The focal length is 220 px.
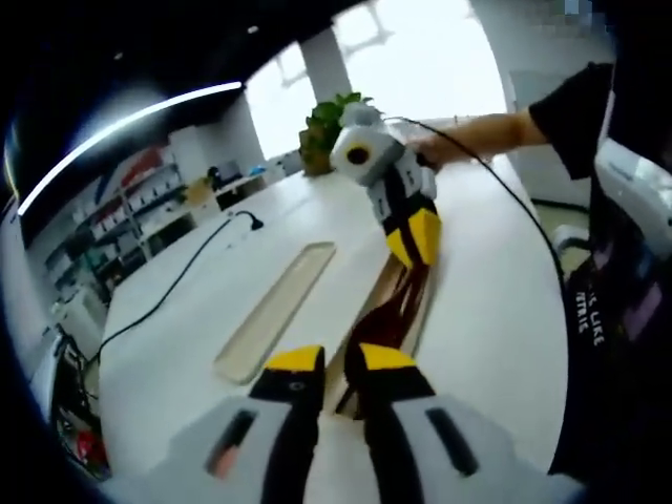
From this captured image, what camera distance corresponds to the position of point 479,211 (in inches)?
12.49

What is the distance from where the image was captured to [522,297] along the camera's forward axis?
0.154 metres

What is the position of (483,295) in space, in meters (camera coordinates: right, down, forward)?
(0.136, 0.044, 0.176)

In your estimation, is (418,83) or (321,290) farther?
(418,83)

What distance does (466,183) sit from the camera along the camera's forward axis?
17.65 inches

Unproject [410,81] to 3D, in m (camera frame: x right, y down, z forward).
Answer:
(0.748, -1.843, 1.812)

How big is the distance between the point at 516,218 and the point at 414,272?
9.33 inches

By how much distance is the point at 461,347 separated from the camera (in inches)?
5.57

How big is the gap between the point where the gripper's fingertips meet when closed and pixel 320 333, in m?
0.081

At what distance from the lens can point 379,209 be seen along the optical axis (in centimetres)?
24.9

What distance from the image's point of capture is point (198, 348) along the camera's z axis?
0.678 feet

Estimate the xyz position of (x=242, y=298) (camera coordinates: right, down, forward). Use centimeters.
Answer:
(-14.0, 6.9, 28.0)

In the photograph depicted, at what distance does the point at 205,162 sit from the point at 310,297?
5.163m

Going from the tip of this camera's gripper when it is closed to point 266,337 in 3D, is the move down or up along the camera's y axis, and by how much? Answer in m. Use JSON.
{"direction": "down", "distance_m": 0.042}

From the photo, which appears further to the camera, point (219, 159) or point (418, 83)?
point (219, 159)

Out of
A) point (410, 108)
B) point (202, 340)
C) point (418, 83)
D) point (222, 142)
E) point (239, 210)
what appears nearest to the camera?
point (202, 340)

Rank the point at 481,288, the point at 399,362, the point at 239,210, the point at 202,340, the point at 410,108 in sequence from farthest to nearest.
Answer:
the point at 410,108, the point at 239,210, the point at 202,340, the point at 481,288, the point at 399,362

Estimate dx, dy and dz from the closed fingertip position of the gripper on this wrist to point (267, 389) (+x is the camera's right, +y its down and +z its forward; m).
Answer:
(-0.025, 0.001, -0.059)

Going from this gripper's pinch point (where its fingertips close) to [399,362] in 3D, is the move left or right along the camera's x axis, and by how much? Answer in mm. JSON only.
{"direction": "right", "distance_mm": 27}

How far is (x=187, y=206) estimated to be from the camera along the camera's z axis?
2298mm

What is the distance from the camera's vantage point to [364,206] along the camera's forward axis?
1.531 ft

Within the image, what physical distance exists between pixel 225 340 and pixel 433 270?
9.92 inches

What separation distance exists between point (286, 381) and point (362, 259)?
0.226m

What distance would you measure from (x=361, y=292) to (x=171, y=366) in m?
0.259

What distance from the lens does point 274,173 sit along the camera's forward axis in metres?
3.141

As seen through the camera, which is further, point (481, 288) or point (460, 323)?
point (481, 288)

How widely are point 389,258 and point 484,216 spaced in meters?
0.188
